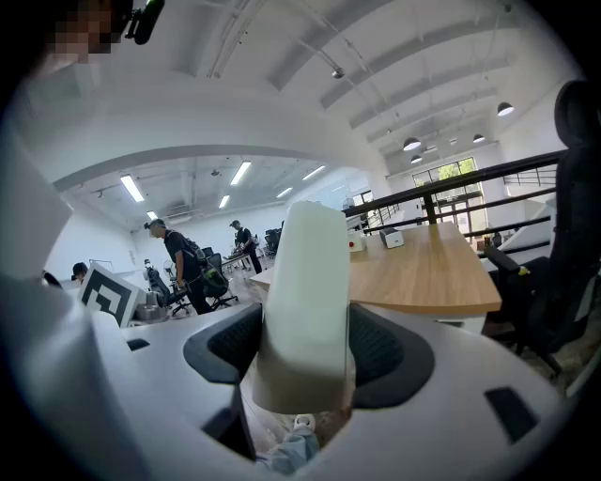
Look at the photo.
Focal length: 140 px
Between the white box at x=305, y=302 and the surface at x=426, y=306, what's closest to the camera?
The white box at x=305, y=302
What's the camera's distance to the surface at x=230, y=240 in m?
5.26 metres
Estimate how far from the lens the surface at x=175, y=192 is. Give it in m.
3.68 metres
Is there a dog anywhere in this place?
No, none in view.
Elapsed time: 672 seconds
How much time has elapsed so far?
672 seconds
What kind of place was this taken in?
A bright, open office or workshop
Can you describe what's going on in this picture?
A gripper holds a pale, smooth, elongated object in the middle of a fisheye view. Beyond it is a bright white room with a light wood table, black office chairs and strip lights on the ceiling. A few people in dark clothes and caps are on the left, and a black railing runs along the right.
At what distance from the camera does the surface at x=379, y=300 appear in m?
0.33 metres
